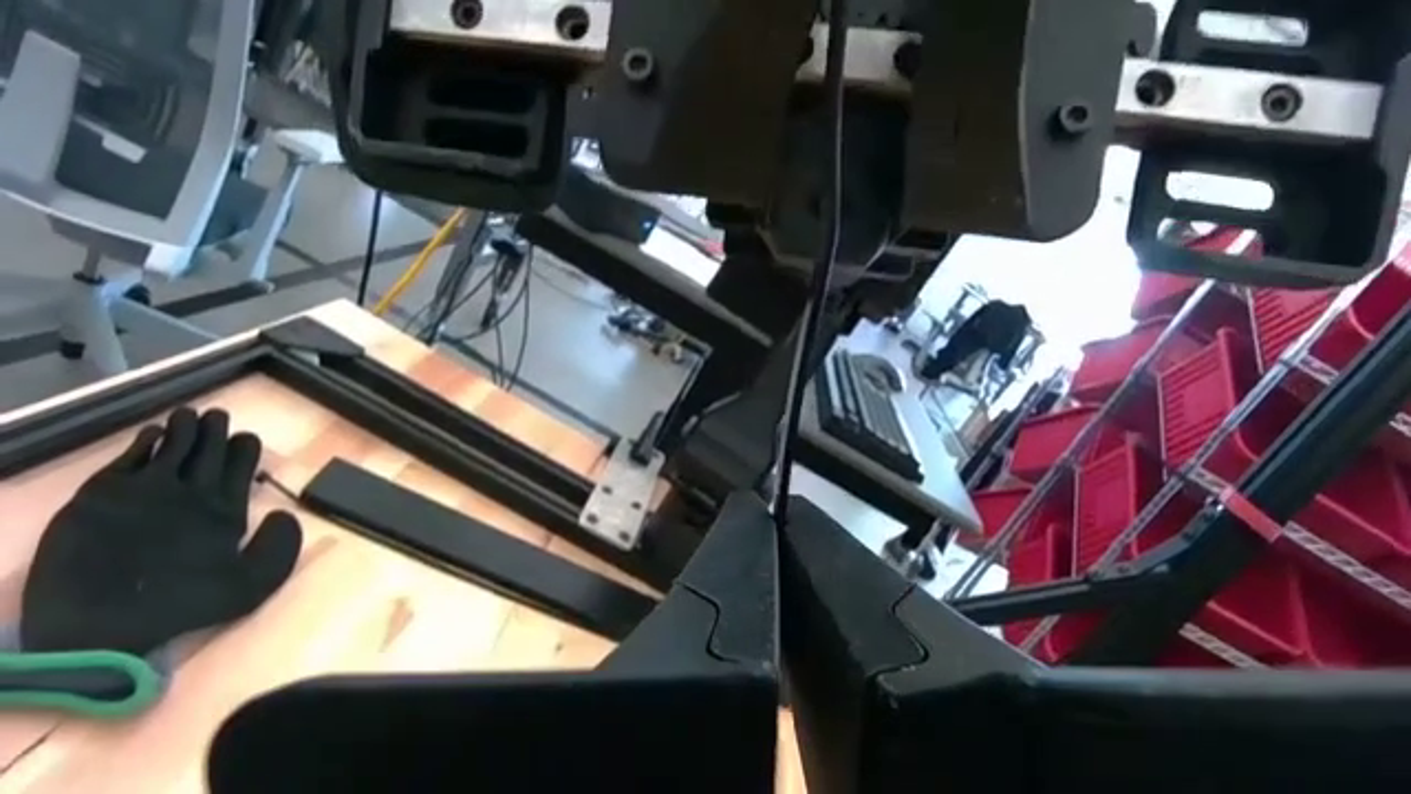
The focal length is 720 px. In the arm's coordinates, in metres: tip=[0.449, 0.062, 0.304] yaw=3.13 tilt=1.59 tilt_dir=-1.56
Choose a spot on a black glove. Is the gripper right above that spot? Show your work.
Black glove: pixel (155, 541)
Spot straight below the gripper: below the image
Gap right in the image ≈ -0.204 m
Gap up in the image ≈ 0.235 m
Image right, in the arm's axes = (cos(yaw), sin(yaw)) = (cos(3.13), sin(3.13)) = (-1.000, 0.012)
Image up, in the arm's axes = (-sin(yaw), cos(yaw)) = (-0.012, -1.000)
Move = gap right × image right + gap up × image up = -0.204 × (-1.000, 0.012) + 0.235 × (-0.012, -1.000) = (0.201, -0.237) m
New position = tip + move = (0.449, 0.062) + (0.201, -0.237) = (0.650, -0.175) m
Length of the move = √(0.201² + (-0.237)²) = 0.311 m
Lined up (within 0.02 m)? 0.311 ≥ 0.02, so no
